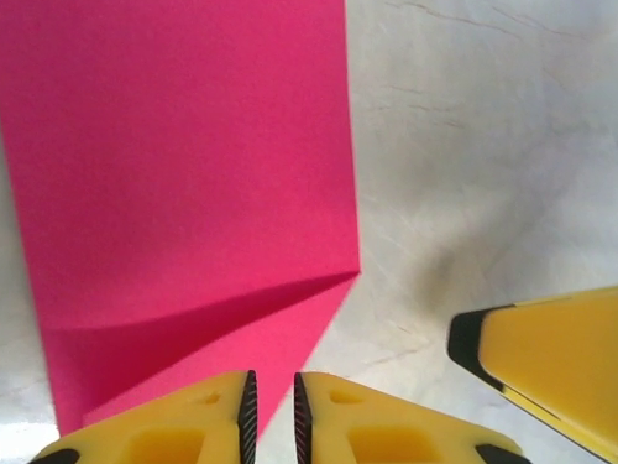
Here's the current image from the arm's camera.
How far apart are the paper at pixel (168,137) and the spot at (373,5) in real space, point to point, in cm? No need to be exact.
8 cm
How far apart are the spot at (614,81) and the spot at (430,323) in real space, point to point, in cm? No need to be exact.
16 cm
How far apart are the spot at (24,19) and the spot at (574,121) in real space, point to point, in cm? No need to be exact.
22 cm
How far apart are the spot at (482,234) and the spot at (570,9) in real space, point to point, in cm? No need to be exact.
10 cm
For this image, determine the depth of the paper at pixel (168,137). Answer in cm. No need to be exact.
12 cm
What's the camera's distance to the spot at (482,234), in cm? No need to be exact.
20 cm
